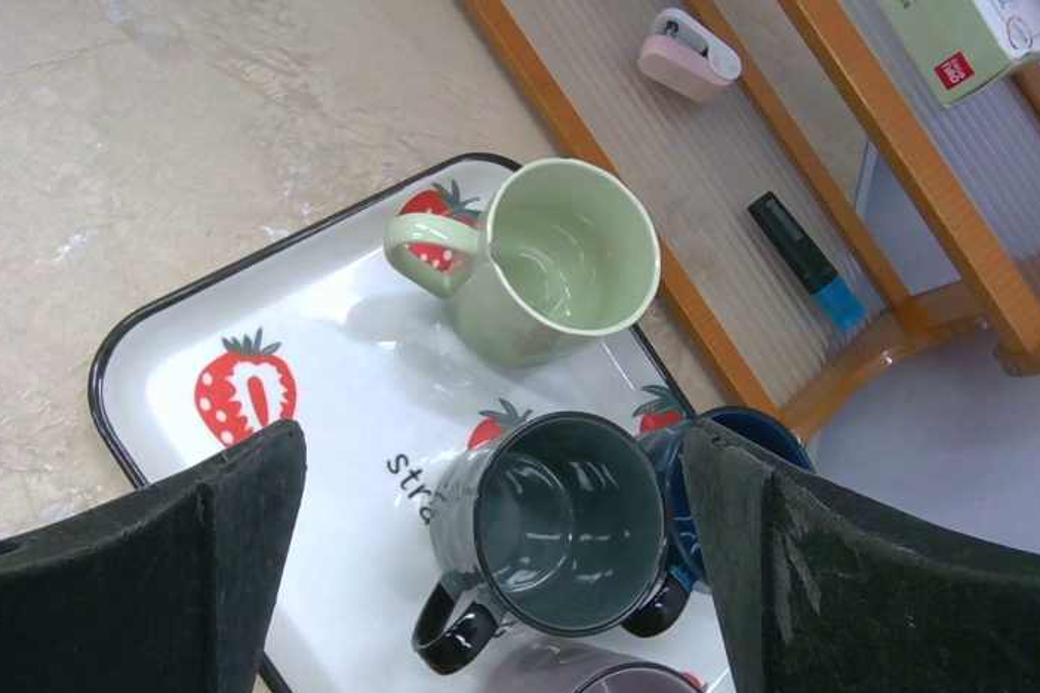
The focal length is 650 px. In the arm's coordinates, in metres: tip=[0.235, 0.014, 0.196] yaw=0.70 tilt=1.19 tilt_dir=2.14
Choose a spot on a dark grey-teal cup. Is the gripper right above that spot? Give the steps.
Dark grey-teal cup: pixel (547, 526)
Where the gripper would land: (378, 493)
Error right in the image ≈ 0.090 m
Error up in the image ≈ -0.016 m
Image right, in the arm's axes = (cos(yaw), sin(yaw)) = (cos(0.70), sin(0.70)) = (0.765, 0.644)
Image up, in the arm's axes = (-sin(yaw), cos(yaw)) = (-0.644, 0.765)
Move = error right × image right + error up × image up = 0.090 × (0.765, 0.644) + (-0.016) × (-0.644, 0.765) = (0.079, 0.046) m
Goal = tip + move = (0.235, 0.014) + (0.079, 0.046) = (0.314, 0.060) m
Distance to move = √(0.079² + 0.046²) = 0.091 m
Lined up (within 0.02 m)? 0.091 ≥ 0.02, so no
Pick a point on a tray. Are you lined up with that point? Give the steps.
Tray: pixel (302, 325)
Where the gripper would land: (378, 493)
Error right in the image ≈ -0.043 m
Error up in the image ≈ 0.084 m
Image right, in the arm's axes = (cos(yaw), sin(yaw)) = (cos(0.70), sin(0.70)) = (0.765, 0.644)
Image up, in the arm's axes = (-sin(yaw), cos(yaw)) = (-0.644, 0.765)
Move = error right × image right + error up × image up = -0.043 × (0.765, 0.644) + 0.084 × (-0.644, 0.765) = (-0.087, 0.037) m
Goal = tip + move = (0.235, 0.014) + (-0.087, 0.037) = (0.148, 0.051) m
Distance to move = √((-0.087)² + 0.037²) = 0.095 m
Lined up (within 0.02 m)? 0.095 ≥ 0.02, so no
